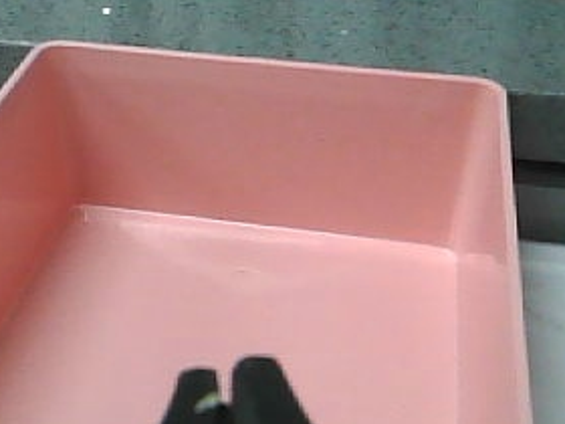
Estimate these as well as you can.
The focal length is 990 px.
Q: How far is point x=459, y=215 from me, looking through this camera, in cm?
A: 53.2 cm.
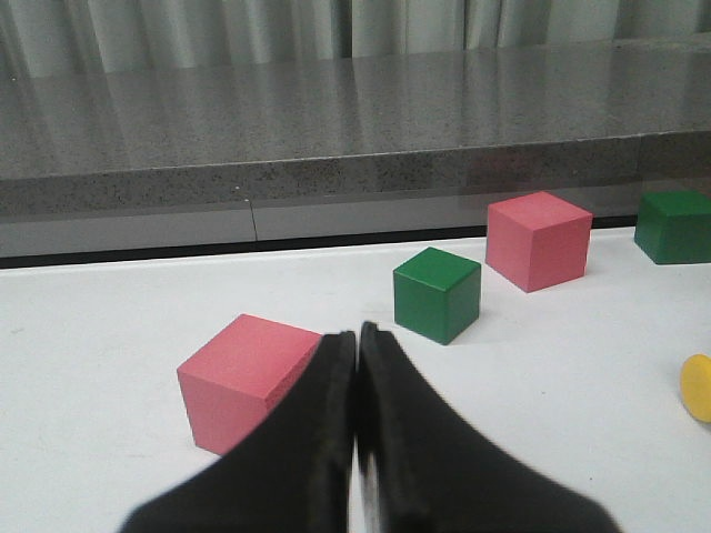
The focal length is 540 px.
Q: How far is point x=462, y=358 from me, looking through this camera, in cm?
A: 38.3 cm.
